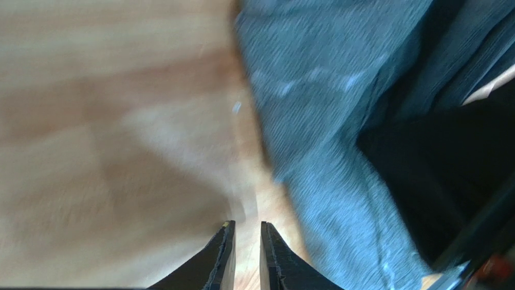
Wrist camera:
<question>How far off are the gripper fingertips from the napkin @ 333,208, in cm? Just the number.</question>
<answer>5.6</answer>
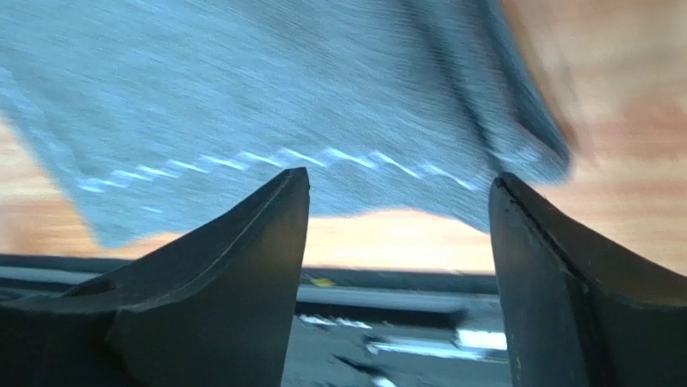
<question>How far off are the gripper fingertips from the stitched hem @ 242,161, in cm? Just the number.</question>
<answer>10.8</answer>
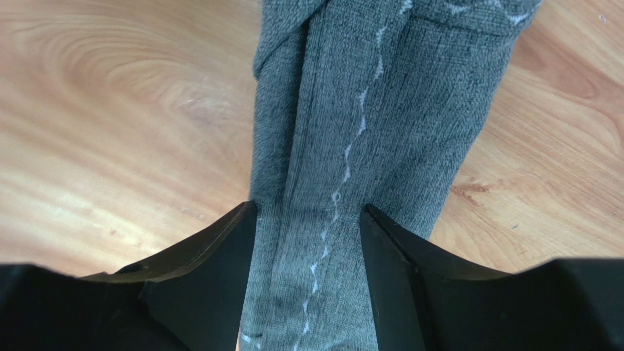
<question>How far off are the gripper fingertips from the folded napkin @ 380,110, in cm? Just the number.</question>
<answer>5.7</answer>
